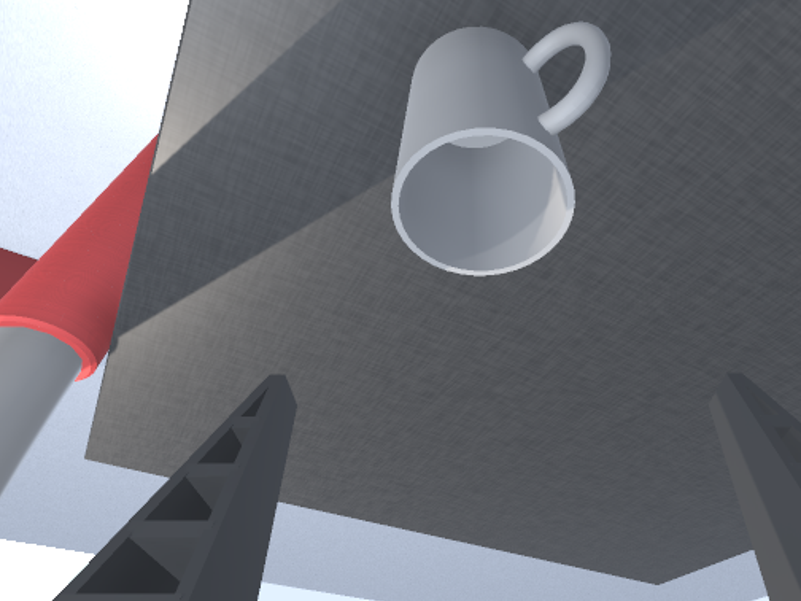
Q: gap between jaw tips and the mug (cm)? Answer in JSON.
A: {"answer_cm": 17.3}
Q: How far apart sideways are the gripper tips and point (x=534, y=226), and in what direction (cm)? Answer in JSON. Use signs: + is right.
A: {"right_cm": 2.4}
Q: Where is point (x=617, y=196) left-right relative to the gripper fingers, and how far (cm)? Answer in JSON. Count right as positive.
A: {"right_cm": 9.5}
Q: Need to know: does aligning with point (x=760, y=65) require a leftward move of the jaws? Answer in JSON.
A: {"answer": false}
